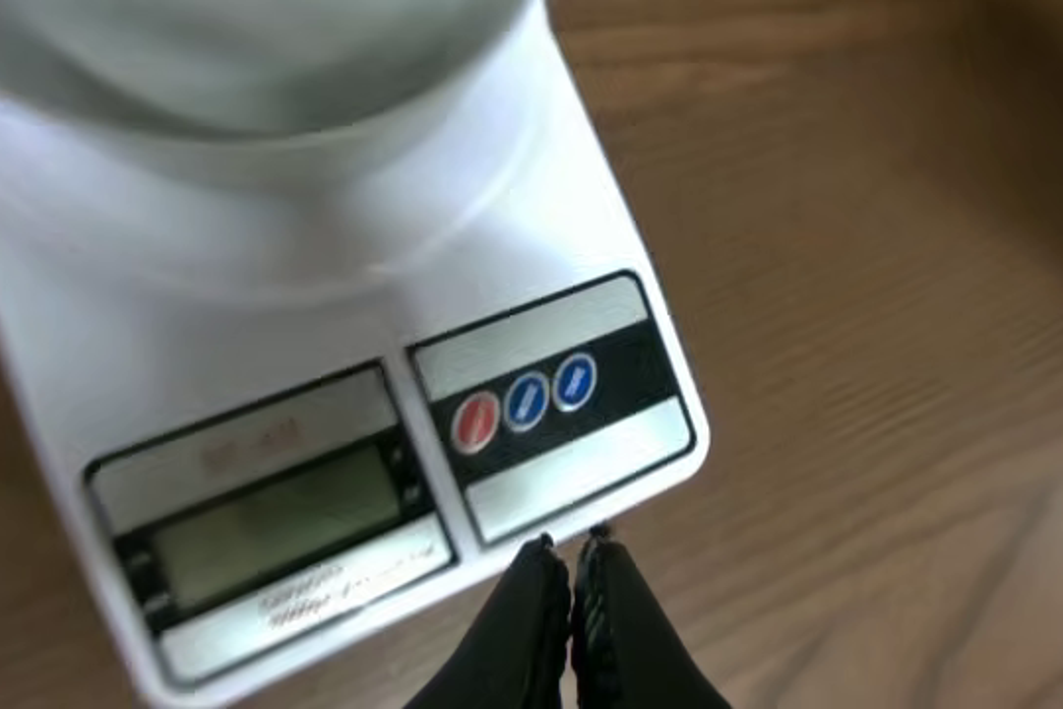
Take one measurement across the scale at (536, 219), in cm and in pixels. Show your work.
Physical size ≈ 15.2 cm
Edges: (20, 414), (616, 192)
Size in the image = sqrt((616 - 20)^2 + (414 - 192)^2) = 636 px
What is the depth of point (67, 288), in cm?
14.1
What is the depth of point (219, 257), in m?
0.143
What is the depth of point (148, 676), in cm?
13.9
